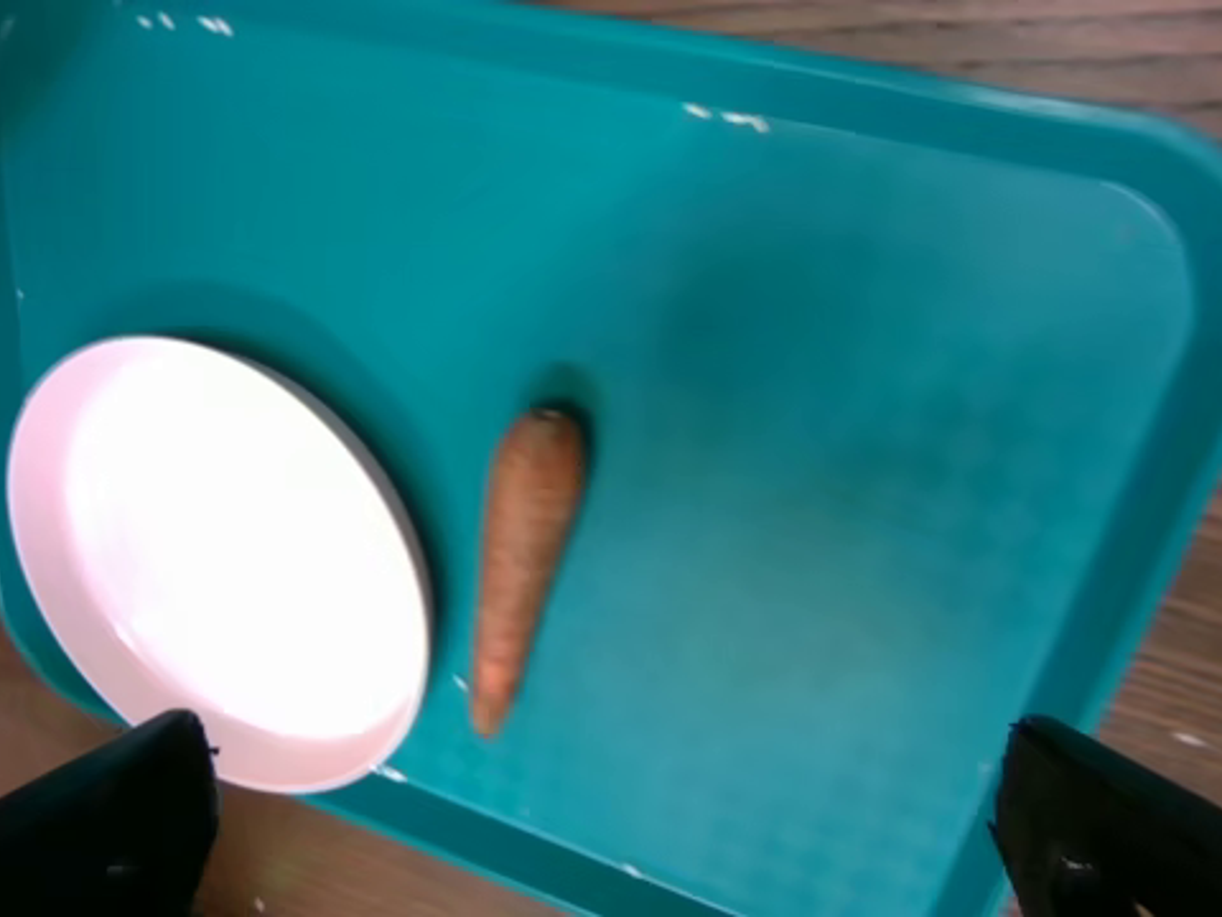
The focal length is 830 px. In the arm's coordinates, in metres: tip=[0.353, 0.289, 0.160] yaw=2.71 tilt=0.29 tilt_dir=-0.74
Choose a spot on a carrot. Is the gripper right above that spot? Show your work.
Carrot: at (540, 459)
Spot straight below the gripper: (761, 395)
Gap right in the picture ≈ -0.061 m
Gap up in the picture ≈ -0.020 m
Picture right, in the arm's axes = (cos(yaw), sin(yaw)) = (cos(2.71), sin(2.71)) = (-0.908, 0.418)
Picture up, in the arm's axes = (-sin(yaw), cos(yaw)) = (-0.418, -0.908)
Move = gap right * picture right + gap up * picture up = -0.061 * (-0.908, 0.418) + (-0.020) * (-0.418, -0.908) = (0.064, -0.007) m
Goal = tip + move = (0.353, 0.289) + (0.064, -0.007) = (0.417, 0.282) m
Length of the move = sqrt(0.064^2 + (-0.007)^2) = 0.064 m
Lined up (within 0.02 m)? 0.064 >= 0.02, so no
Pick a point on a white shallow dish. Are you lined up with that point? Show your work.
White shallow dish: at (212, 531)
Spot straight below the gripper: (761, 395)
Gap right in the picture ≈ -0.208 m
Gap up in the picture ≈ -0.073 m
Picture right, in the arm's axes = (cos(yaw), sin(yaw)) = (cos(2.71), sin(2.71)) = (-0.908, 0.418)
Picture up, in the arm's axes = (-sin(yaw), cos(yaw)) = (-0.418, -0.908)
Move = gap right * picture right + gap up * picture up = -0.208 * (-0.908, 0.418) + (-0.073) * (-0.418, -0.908) = (0.219, -0.021) m
Goal = tip + move = (0.353, 0.289) + (0.219, -0.021) = (0.572, 0.268) m
Length of the move = sqrt(0.219^2 + (-0.021)^2) = 0.220 m
Lined up (within 0.02 m)? 0.220 >= 0.02, so no
